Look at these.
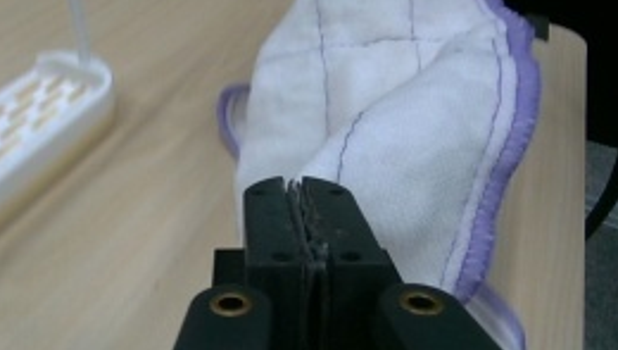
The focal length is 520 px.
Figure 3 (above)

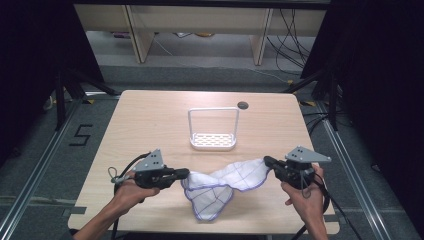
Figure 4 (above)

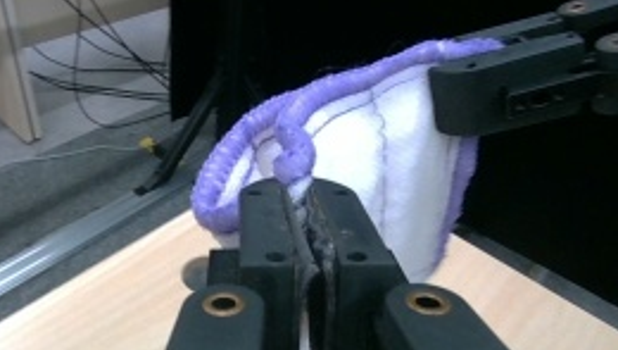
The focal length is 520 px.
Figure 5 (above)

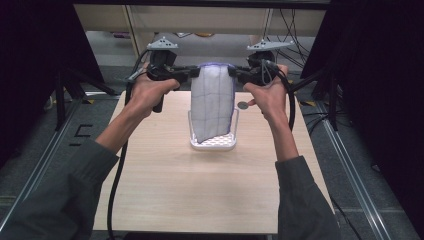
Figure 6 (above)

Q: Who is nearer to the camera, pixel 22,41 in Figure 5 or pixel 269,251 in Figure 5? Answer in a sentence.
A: Checking pixel 22,41 in Figure 5 against pixel 269,251 in Figure 5, the one with less depth is pixel 269,251 in Figure 5.
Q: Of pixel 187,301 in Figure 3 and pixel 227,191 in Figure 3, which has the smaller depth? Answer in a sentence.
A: Measured from the camera, the closer of pixel 187,301 in Figure 3 and pixel 227,191 in Figure 3 is pixel 187,301 in Figure 3.
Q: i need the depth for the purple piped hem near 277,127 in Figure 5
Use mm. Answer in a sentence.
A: From the lens, the purple piped hem near 277,127 in Figure 5 is about 134 millimeters away.
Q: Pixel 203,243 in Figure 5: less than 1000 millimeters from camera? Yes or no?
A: Yes.
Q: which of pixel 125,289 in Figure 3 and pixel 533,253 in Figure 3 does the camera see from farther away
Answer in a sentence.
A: As for pixel 125,289 in Figure 3 and pixel 533,253 in Figure 3, the farther away is pixel 533,253 in Figure 3.
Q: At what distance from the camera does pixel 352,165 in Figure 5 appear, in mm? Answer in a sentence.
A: The range from the camera to pixel 352,165 in Figure 5 is 139 millimeters.
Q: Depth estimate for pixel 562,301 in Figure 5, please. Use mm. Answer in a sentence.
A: The camera is separated from pixel 562,301 in Figure 5 by 559 millimeters.
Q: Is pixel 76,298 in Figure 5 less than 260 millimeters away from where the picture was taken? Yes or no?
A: No.
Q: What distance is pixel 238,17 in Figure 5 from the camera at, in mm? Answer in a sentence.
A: Seen from the camera, pixel 238,17 in Figure 5 lies at a depth of 1369 millimeters.
